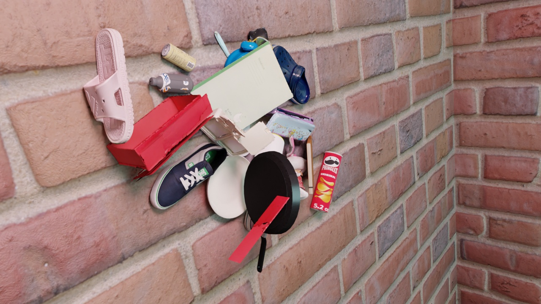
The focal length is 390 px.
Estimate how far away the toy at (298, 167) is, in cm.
124.4
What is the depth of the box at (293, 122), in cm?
124.1
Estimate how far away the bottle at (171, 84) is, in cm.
93.6
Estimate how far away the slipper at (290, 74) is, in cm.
123.8
